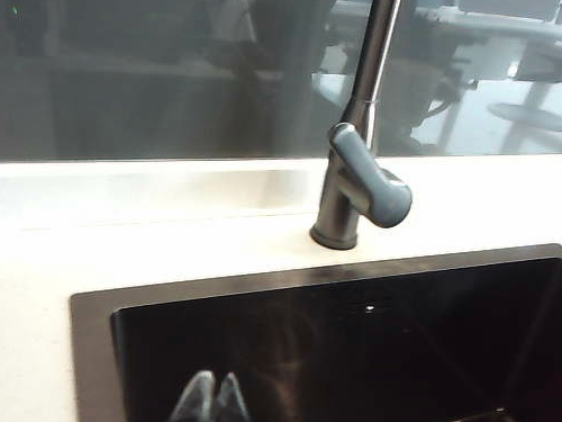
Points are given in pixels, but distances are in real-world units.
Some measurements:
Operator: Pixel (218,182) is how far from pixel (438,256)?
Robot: approx. 9 inches
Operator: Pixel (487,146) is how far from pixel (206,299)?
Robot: approx. 17 inches
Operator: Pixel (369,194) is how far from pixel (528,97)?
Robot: approx. 13 inches
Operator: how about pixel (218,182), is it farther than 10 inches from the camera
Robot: yep
